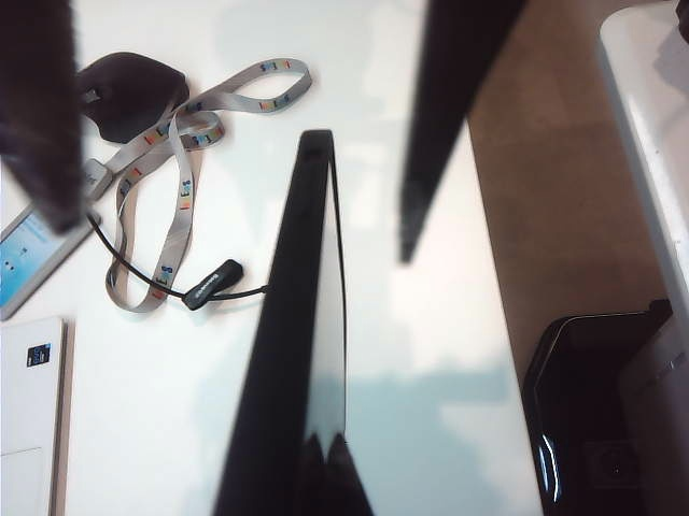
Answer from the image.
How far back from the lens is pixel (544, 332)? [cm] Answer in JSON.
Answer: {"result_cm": 102.1}
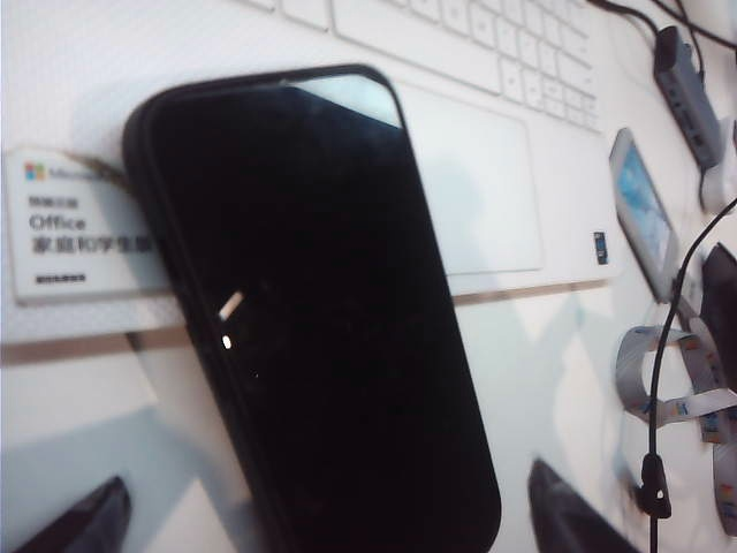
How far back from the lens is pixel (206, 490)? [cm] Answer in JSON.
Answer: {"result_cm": 11.7}
